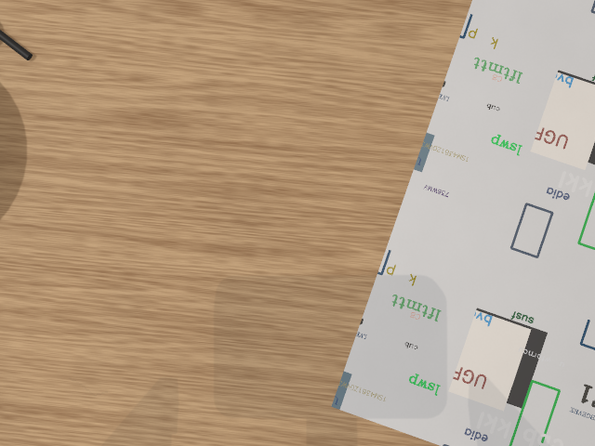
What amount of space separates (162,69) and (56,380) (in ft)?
0.51

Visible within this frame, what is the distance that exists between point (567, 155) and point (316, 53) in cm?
12.8

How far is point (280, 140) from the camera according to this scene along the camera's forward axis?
0.38 metres

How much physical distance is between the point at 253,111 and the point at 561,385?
0.633 ft

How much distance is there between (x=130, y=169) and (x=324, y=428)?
15.3cm

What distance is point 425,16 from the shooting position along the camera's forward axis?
37.6cm

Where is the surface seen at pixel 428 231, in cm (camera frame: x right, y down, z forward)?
(6.1, 0.4, 37.1)

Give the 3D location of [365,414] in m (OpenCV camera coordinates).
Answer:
(0.032, 0.090, 0.368)

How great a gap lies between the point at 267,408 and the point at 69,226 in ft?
0.42

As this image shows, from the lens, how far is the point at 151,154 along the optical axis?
37.6 cm

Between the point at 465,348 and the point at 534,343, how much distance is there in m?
0.03

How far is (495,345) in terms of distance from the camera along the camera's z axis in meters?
0.37

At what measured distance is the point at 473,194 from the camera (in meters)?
0.37

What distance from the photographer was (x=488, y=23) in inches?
14.76

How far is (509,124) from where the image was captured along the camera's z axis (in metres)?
0.37

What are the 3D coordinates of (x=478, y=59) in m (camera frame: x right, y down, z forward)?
(0.086, -0.078, 0.374)

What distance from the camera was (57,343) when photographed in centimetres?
37.3

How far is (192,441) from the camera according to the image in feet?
1.21
